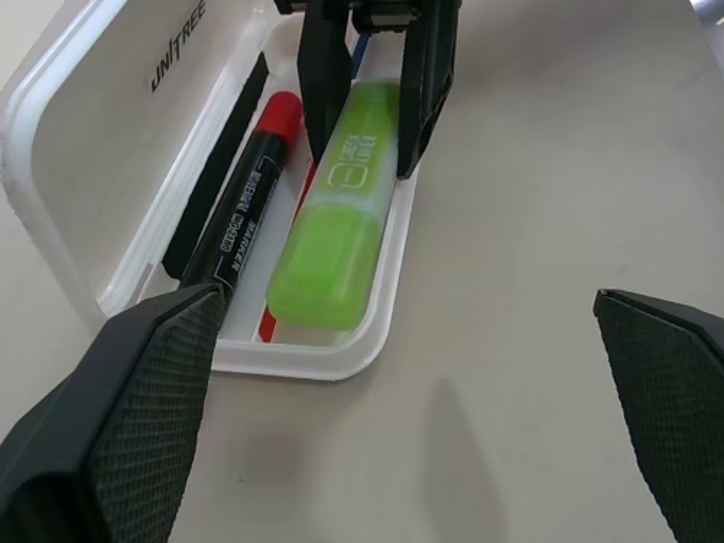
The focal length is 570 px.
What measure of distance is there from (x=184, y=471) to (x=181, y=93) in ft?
0.555

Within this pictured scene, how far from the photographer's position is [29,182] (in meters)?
0.129

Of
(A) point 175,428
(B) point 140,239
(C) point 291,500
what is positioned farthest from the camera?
(B) point 140,239

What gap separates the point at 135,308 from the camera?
0.083 metres

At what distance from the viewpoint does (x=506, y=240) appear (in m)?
0.197

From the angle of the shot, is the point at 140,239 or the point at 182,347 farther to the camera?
the point at 140,239

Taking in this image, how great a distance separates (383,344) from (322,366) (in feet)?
0.066

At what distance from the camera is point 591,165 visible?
211mm

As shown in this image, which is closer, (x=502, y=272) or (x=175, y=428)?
(x=175, y=428)

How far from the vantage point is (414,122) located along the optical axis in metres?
0.192

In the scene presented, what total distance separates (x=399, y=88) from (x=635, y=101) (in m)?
0.103

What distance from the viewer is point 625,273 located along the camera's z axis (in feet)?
0.588

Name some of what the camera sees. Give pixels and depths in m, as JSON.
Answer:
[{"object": "red marker", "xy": [252, 205], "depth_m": 0.213}]

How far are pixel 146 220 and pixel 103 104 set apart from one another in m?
0.057

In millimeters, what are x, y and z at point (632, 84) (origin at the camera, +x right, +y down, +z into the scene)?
(113, -78, 235)

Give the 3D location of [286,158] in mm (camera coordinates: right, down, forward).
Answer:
(-31, -47, 236)

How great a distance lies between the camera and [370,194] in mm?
179

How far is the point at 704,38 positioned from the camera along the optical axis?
244mm
